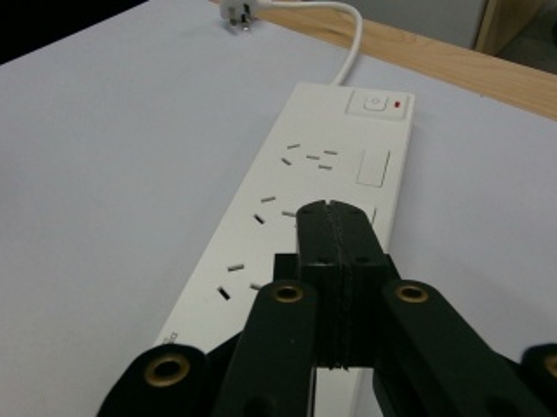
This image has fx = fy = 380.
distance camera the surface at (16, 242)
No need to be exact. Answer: Approx. 9 inches
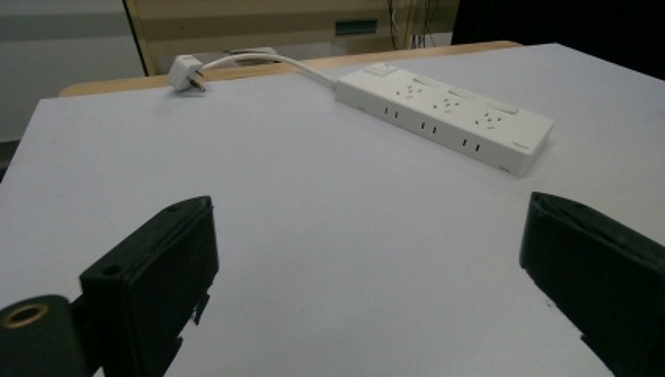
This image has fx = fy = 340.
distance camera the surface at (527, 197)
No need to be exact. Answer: Approx. 11 inches
